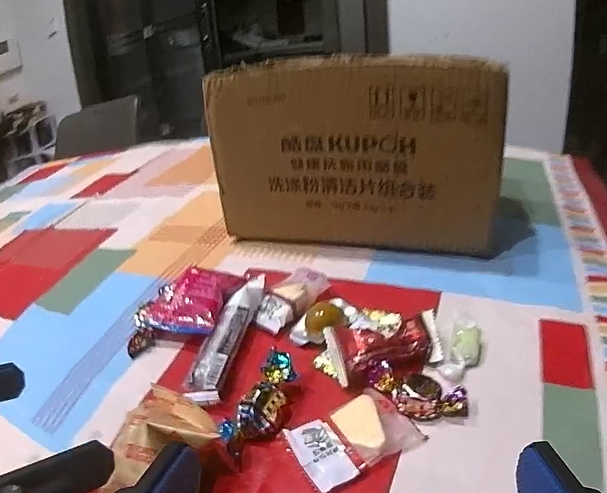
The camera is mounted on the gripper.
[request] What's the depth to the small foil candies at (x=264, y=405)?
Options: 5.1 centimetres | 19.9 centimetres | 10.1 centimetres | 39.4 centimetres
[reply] 19.9 centimetres
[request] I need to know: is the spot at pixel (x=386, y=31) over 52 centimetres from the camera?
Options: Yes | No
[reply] Yes
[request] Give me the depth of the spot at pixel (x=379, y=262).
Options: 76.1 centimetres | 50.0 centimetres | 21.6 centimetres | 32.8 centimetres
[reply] 32.8 centimetres
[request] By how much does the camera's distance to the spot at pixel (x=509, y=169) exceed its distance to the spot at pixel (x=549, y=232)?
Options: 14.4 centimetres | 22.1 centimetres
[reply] 14.4 centimetres
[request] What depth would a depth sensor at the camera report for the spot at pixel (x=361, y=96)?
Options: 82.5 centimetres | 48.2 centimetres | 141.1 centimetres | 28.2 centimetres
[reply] 28.2 centimetres
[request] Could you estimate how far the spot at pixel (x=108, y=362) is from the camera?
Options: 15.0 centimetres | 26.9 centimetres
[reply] 26.9 centimetres
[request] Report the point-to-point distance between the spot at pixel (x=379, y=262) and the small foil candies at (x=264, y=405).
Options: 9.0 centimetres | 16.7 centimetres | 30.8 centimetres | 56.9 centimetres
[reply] 16.7 centimetres
